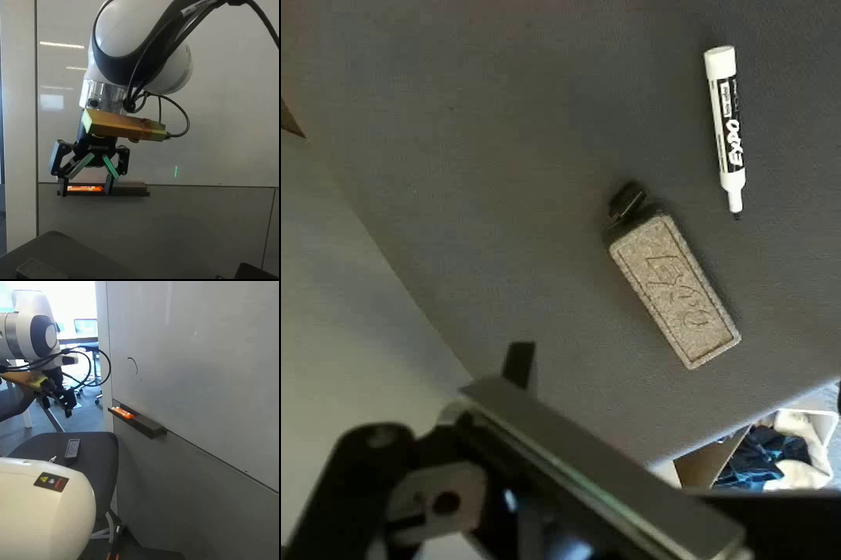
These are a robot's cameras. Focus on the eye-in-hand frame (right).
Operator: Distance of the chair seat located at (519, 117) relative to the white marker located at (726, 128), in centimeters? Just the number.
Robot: 13.6
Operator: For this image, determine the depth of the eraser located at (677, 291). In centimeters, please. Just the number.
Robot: 40.8
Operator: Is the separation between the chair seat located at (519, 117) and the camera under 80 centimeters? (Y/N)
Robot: Y
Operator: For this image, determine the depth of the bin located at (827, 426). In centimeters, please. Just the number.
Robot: 116.1
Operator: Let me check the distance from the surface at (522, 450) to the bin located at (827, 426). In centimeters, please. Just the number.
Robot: 123.3
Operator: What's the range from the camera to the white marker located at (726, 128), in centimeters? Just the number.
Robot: 37.1
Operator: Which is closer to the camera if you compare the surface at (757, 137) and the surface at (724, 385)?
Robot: surface at (757, 137)
